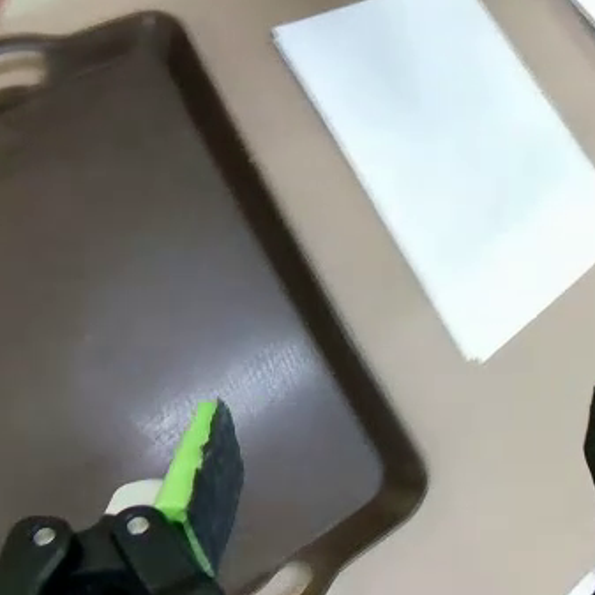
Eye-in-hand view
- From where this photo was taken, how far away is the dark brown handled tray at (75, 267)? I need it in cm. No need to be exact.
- 36cm
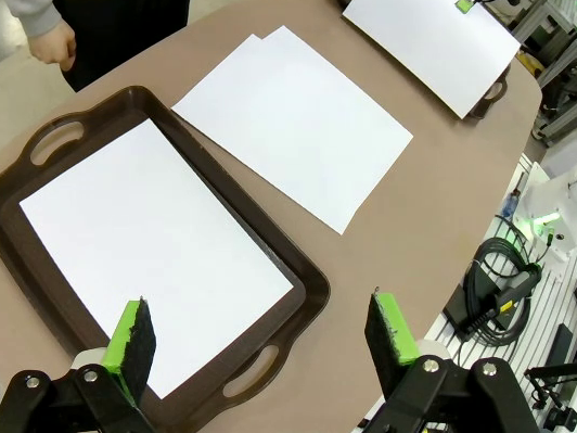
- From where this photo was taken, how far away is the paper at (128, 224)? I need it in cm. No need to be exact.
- 46cm
